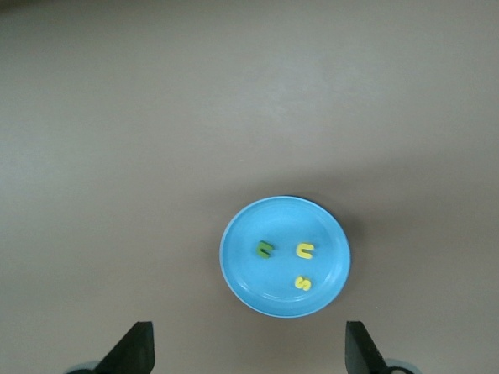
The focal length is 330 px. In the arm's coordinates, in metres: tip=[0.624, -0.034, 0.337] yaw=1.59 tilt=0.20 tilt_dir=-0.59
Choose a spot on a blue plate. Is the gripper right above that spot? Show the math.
Blue plate: at (270, 279)
Where the gripper would land: (290, 190)
Error right in the image ≈ -0.033 m
Error up in the image ≈ -0.144 m
Image right, in the arm's axes = (cos(yaw), sin(yaw)) = (cos(1.59), sin(1.59)) = (-0.019, 1.000)
Image up, in the arm's axes = (-sin(yaw), cos(yaw)) = (-1.000, -0.019)
Move = error right · image right + error up · image up = -0.033 · (-0.019, 1.000) + (-0.144) · (-1.000, -0.019) = (0.145, -0.030) m
New position = tip + move = (0.624, -0.034) + (0.145, -0.030) = (0.769, -0.064) m
Distance to move = √(0.145² + (-0.030)²) = 0.148 m
Lined up (within 0.02 m)? 0.148 ≥ 0.02, so no
